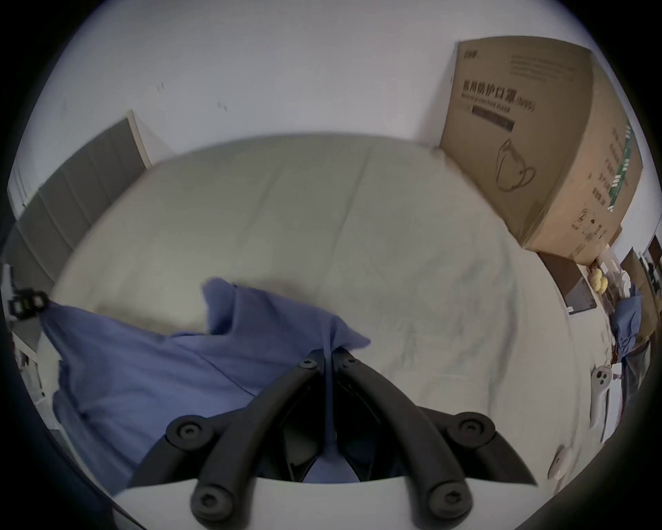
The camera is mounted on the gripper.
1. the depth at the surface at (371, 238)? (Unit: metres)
0.270 metres
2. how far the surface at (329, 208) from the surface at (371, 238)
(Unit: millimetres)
88 millimetres
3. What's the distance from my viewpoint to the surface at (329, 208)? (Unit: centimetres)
30.7 centimetres
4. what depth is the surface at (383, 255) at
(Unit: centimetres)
25.1 centimetres
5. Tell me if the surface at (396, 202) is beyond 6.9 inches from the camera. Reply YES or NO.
YES
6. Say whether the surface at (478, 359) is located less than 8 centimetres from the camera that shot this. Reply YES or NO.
NO
